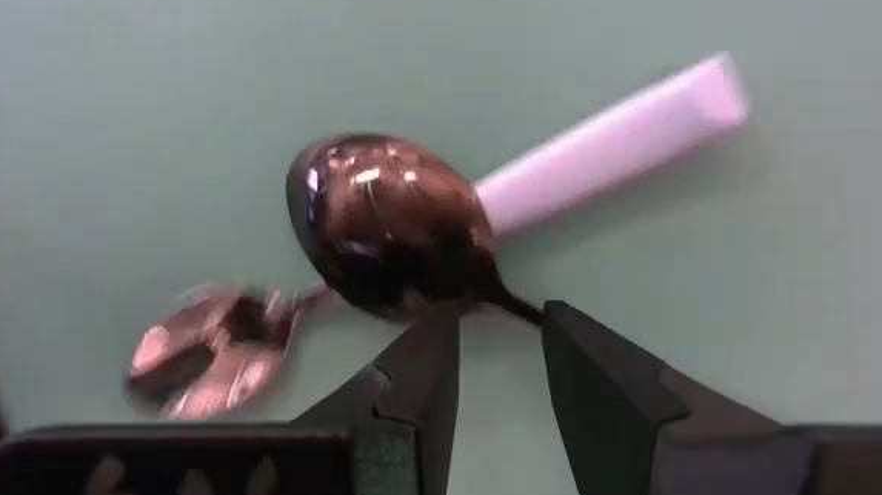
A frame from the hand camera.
The dark-handled spoon @ (391, 245) is on the left or the right of the end effector?
Left.
